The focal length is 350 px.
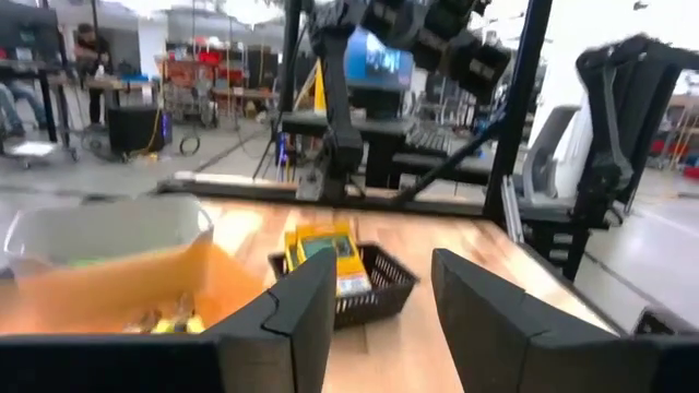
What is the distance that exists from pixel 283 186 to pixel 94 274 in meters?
0.503

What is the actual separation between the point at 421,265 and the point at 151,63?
418.1cm

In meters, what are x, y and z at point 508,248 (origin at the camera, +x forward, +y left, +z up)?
(0.656, -0.290, -0.090)

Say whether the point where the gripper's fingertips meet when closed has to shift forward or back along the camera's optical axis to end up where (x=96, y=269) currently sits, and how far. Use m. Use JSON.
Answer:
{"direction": "forward", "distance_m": 0.233}

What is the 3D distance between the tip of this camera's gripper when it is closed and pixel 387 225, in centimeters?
60.5

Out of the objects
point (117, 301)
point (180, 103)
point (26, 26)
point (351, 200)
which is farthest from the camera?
point (180, 103)

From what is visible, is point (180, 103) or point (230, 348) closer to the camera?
point (230, 348)

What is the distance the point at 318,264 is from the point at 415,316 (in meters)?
0.378

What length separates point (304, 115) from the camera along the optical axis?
1135mm

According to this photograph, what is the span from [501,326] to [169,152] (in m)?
3.756

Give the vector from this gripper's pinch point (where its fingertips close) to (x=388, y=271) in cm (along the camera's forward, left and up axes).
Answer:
(34.3, -3.5, -7.2)

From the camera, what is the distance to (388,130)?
1.091m

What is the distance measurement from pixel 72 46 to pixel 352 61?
334.0cm

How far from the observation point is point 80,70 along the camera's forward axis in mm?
3121

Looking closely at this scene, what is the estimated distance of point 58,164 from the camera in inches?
112.22

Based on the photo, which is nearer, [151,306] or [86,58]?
[151,306]

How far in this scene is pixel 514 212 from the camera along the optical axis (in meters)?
0.733

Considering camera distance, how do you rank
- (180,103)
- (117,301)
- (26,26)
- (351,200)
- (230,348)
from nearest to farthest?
(230,348)
(117,301)
(351,200)
(26,26)
(180,103)

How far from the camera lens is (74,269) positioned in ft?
1.096

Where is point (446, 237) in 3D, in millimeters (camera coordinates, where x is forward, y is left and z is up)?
(680, -180, -72)

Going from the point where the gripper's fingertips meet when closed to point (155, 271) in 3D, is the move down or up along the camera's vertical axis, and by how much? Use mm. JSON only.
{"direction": "down", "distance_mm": 57}

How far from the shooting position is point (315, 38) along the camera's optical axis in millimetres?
744

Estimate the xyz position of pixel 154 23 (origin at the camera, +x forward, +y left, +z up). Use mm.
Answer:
(3640, 2060, 1838)

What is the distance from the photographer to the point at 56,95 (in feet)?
10.094

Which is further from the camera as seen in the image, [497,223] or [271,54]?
[271,54]

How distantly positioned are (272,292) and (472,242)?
64.4 centimetres

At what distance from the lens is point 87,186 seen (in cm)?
250.3
